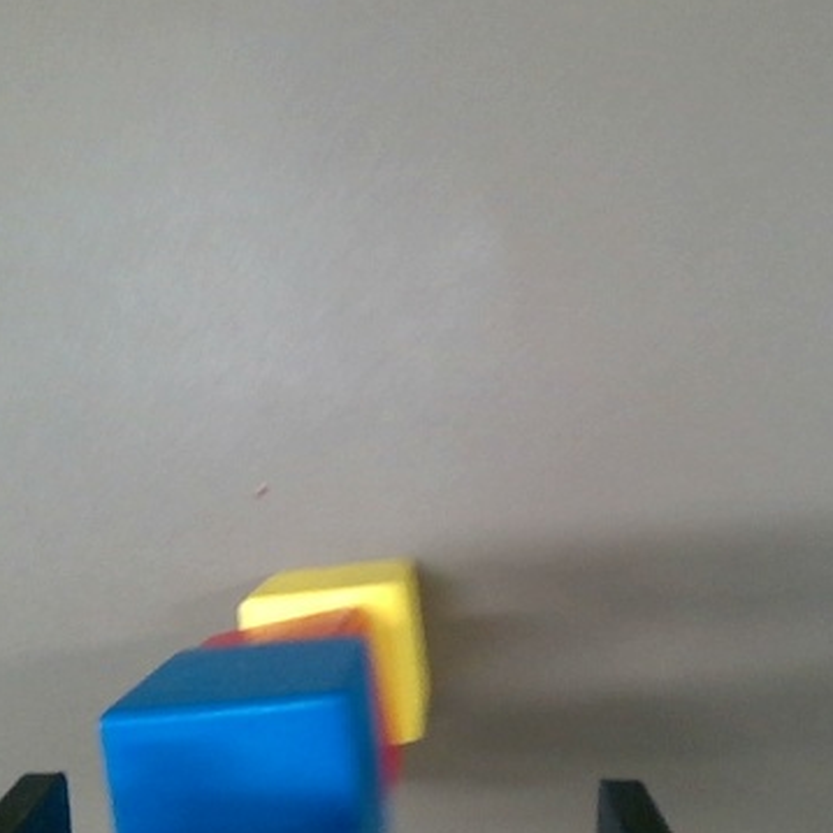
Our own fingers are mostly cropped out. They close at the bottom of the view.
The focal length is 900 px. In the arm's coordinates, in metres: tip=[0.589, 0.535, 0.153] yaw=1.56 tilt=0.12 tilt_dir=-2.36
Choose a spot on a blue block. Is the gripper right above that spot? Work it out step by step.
Blue block: pixel (240, 752)
Spot straight below the gripper: (343, 803)
Offset right in the image ≈ -0.017 m
Offset up in the image ≈ 0.011 m
Image right, in the arm's axes = (cos(yaw), sin(yaw)) = (cos(1.56), sin(1.56)) = (0.011, 1.000)
Image up, in the arm's axes = (-sin(yaw), cos(yaw)) = (-1.000, 0.011)
Move = offset right × image right + offset up × image up = -0.017 × (0.011, 1.000) + 0.011 × (-1.000, 0.011) = (-0.011, -0.017) m
New position = tip + move = (0.589, 0.535) + (-0.011, -0.017) = (0.578, 0.518) m
Length of the move = √((-0.011)² + (-0.017)²) = 0.02025 m
Lined up (within 0.02 m)? 0.02025 ≥ 0.02, so no
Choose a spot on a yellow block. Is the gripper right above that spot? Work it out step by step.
Yellow block: pixel (374, 588)
Spot straight below the gripper: (343, 803)
Offset right in the image ≈ -0.005 m, ignoring height (the point only appears right of the landing spot because of the viewpoint)
Offset up in the image ≈ 0.023 m
Image right, in the arm's axes = (cos(yaw), sin(yaw)) = (cos(1.56), sin(1.56)) = (0.011, 1.000)
Image up, in the arm's axes = (-sin(yaw), cos(yaw)) = (-1.000, 0.011)
Move = offset right × image right + offset up × image up = -0.005 × (0.011, 1.000) + 0.023 × (-1.000, 0.011) = (-0.023, -0.005) m
New position = tip + move = (0.589, 0.535) + (-0.023, -0.005) = (0.566, 0.530) m
Length of the move = √((-0.023)² + (-0.005)²) = 0.024 m
Lined up (within 0.02 m)? 0.024 ≥ 0.02, so no
